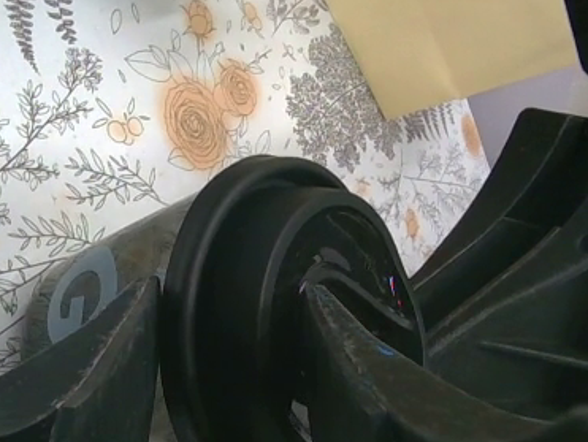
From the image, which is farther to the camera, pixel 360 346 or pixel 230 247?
pixel 230 247

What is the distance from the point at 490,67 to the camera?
40.2 centimetres

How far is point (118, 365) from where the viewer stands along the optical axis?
9.3 centimetres

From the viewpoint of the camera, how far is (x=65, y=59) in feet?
0.76

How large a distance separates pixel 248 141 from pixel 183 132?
0.04 metres

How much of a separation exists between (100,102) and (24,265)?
76mm

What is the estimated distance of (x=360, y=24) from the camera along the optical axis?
41.8 cm

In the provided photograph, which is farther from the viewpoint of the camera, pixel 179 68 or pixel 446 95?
pixel 446 95

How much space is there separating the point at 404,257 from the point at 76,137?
0.868ft

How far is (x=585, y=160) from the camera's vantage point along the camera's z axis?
0.762 feet

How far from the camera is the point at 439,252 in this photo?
22.3 centimetres

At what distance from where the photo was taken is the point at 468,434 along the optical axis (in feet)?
0.21

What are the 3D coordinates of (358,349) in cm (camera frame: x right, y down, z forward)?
(1.0, 2.1, 10.2)

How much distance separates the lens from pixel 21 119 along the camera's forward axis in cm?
21.3

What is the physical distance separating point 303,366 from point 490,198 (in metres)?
0.13

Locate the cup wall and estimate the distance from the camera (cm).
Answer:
(106,279), 17.9 cm

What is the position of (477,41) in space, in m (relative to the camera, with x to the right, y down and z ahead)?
(0.113, -0.111, 0.398)

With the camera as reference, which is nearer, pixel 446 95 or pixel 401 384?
pixel 401 384
